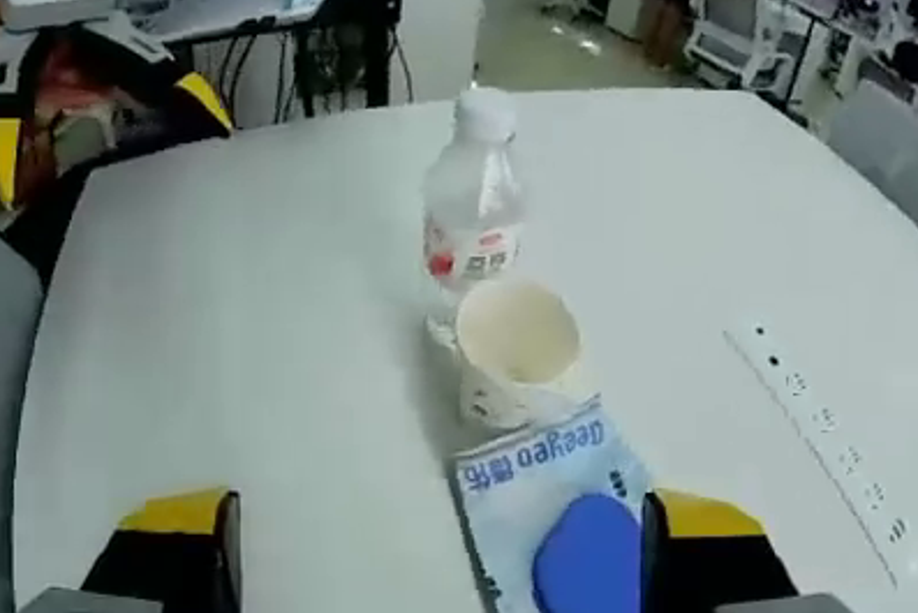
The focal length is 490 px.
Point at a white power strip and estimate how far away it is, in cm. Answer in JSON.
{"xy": [771, 362], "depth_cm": 33.2}
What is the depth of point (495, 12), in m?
3.66
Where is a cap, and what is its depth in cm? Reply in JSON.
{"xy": [484, 109], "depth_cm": 22.9}
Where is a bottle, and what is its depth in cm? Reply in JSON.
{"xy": [475, 195], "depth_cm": 25.1}
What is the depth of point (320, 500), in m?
0.26
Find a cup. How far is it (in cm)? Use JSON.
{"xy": [526, 329], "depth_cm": 26.0}
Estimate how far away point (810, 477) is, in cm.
25.3
